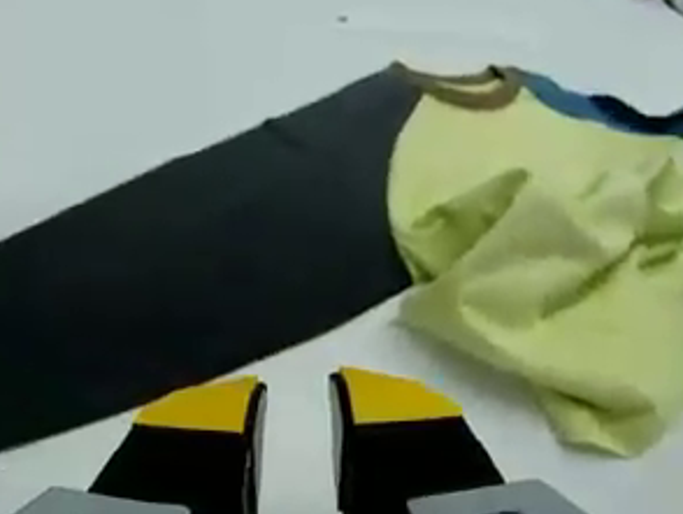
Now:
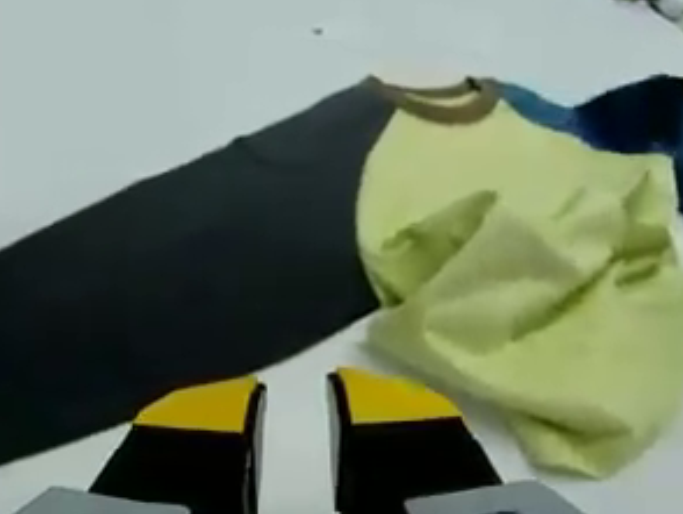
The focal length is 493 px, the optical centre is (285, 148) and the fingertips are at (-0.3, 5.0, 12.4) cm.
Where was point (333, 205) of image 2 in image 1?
[363, 186]
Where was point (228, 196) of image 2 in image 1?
[261, 175]
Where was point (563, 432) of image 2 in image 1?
[592, 409]
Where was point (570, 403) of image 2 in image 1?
[598, 380]
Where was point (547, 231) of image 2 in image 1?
[575, 210]
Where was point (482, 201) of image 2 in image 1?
[512, 180]
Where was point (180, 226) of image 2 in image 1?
[213, 205]
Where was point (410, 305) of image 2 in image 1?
[444, 281]
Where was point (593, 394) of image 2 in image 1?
[620, 372]
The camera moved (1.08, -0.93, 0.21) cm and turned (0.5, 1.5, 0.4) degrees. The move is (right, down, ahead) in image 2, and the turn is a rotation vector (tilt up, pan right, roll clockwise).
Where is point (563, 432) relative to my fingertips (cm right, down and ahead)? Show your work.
Same point in image 1: (592, 409)
Lens distortion: too large to triangulate
Depth ≈ 18.2 cm
Right of the camera ≈ 13.5 cm
Down from the camera ≈ 13.8 cm
From the fingertips = (right, down, depth) − fingertips = (13.5, 13.8, 18.2) − (-0.3, 5.0, 12.4) = (13.8, 8.8, 5.8) cm
If I closed now, would that point be between the fingertips? no
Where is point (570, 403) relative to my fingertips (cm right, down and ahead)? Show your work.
Same point in image 1: (598, 380)
Lens distortion: too large to triangulate
Depth ≈ 18.1 cm
Right of the camera ≈ 13.4 cm
Down from the camera ≈ 12.0 cm
From the fingertips = (right, down, depth) − fingertips = (13.4, 12.0, 18.1) − (-0.3, 5.0, 12.4) = (13.7, 7.0, 5.7) cm
If I closed now, would that point be between the fingertips? no
